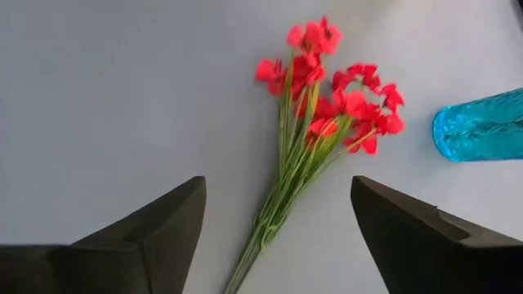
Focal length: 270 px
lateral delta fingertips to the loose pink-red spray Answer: Right by 69 millimeters.
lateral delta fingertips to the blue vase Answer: Right by 192 millimeters.
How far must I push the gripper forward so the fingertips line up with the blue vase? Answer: Roughly 139 millimeters.
